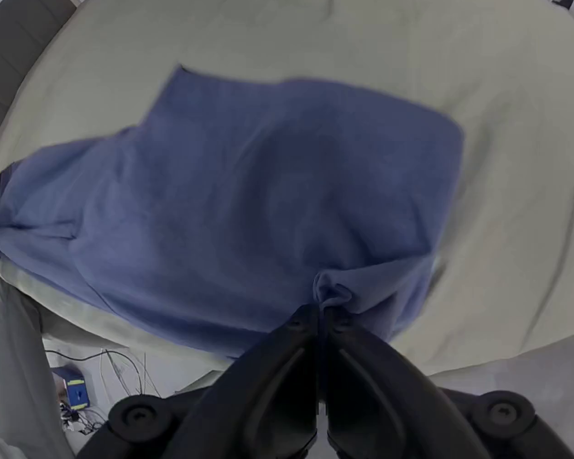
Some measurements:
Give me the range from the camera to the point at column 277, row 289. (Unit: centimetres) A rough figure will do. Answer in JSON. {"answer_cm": 14}
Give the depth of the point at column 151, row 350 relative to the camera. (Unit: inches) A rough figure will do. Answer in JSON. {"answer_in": 7}
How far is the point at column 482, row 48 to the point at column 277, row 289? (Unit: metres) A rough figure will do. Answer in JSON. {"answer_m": 0.25}
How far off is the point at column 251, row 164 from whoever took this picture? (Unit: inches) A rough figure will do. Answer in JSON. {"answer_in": 6}
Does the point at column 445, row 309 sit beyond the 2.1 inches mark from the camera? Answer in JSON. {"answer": true}
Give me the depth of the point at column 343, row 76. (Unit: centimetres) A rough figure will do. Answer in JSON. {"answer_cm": 16}
